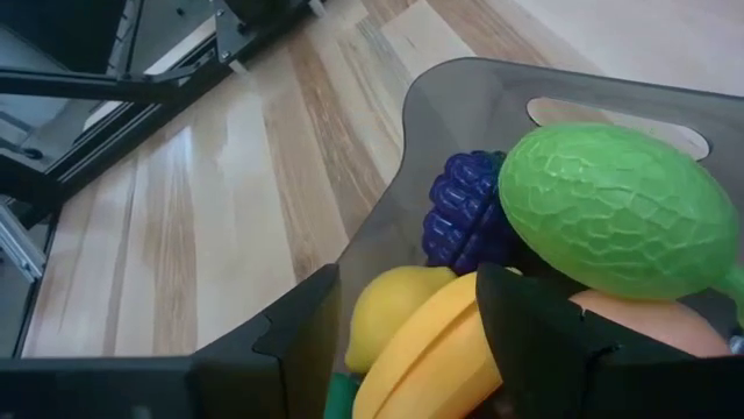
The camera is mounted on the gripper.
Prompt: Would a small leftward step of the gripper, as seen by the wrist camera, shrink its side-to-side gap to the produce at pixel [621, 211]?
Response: no

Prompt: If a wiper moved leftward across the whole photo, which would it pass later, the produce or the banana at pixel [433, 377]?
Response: the banana

